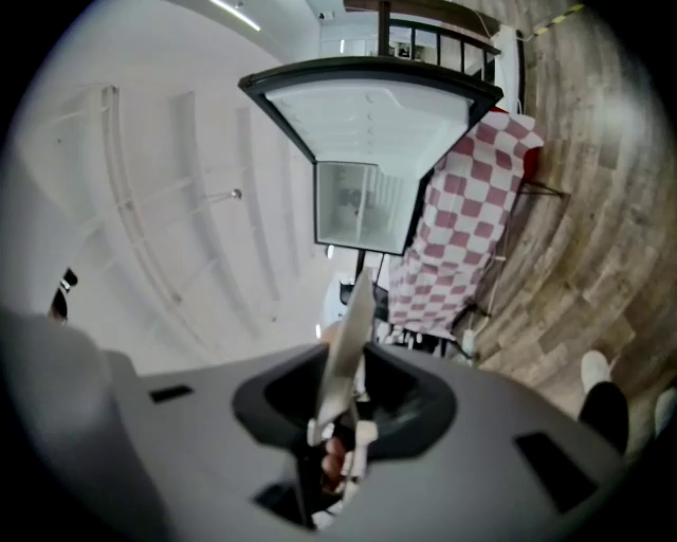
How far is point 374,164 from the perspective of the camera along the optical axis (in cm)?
50.2

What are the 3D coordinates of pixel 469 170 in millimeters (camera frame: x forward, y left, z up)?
(403, -429, 328)

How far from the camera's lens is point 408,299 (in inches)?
30.94

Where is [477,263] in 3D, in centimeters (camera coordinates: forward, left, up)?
(57.9, -59.7, 2.2)

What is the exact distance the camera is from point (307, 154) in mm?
482

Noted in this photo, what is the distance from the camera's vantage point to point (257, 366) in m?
0.07

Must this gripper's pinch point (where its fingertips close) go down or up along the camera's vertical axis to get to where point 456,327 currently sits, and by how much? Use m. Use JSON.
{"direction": "down", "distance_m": 0.464}

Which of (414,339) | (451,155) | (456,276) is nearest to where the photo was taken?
(451,155)

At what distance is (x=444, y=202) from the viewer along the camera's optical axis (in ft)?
1.59

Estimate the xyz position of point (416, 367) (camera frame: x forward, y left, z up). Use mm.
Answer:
(67, -37, -49)

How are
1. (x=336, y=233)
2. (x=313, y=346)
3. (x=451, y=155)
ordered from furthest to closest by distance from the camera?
(x=336, y=233)
(x=451, y=155)
(x=313, y=346)

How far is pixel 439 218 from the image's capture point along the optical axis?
52.2 cm

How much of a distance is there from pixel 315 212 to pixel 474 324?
1390 millimetres

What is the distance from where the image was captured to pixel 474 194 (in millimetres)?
442

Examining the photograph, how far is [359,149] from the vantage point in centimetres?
43.6

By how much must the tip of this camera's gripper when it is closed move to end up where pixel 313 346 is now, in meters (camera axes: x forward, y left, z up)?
(-0.008, 0.012, 0.001)

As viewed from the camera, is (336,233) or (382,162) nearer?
(382,162)

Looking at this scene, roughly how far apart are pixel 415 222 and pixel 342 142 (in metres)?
0.45

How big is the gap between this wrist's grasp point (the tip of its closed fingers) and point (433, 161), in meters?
0.48

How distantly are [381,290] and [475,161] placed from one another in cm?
112.0

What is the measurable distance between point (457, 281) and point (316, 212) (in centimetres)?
73.8

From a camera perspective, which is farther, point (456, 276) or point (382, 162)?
point (456, 276)

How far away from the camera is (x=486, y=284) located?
0.98 metres

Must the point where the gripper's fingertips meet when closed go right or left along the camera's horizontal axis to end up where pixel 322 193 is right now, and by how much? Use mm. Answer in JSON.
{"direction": "left", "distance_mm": 86}

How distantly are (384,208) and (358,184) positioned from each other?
7.59 inches

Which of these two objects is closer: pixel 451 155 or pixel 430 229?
pixel 451 155

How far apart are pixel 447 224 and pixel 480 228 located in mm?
150
